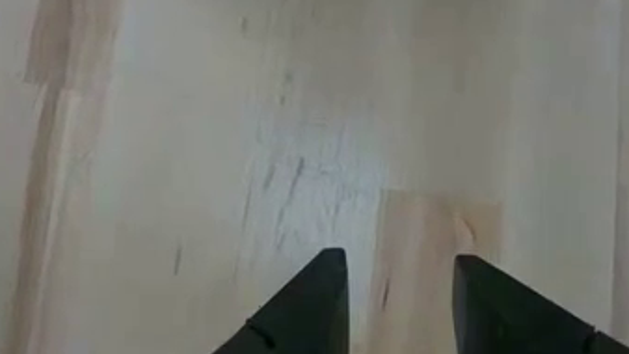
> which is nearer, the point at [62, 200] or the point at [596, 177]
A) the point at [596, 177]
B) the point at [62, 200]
B)
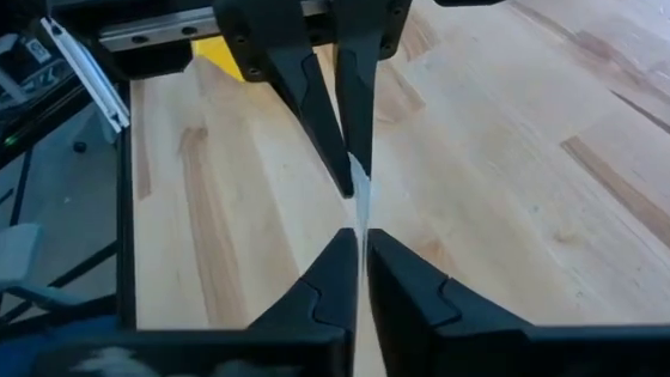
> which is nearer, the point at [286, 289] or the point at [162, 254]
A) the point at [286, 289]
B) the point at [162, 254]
A)
